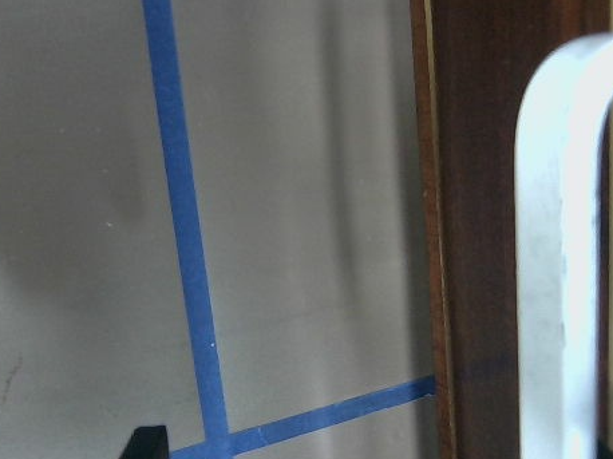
Operator: The white handle sideways from the fingers: how far (inches)?
Robot: Right 1.8 in
Operator: depth from camera for the white handle
[inches]
Robot: 5.1 in
Operator: Using the camera on my hand, how far up or down is the white handle from where I point (inches)?
Robot: Up 3.4 in
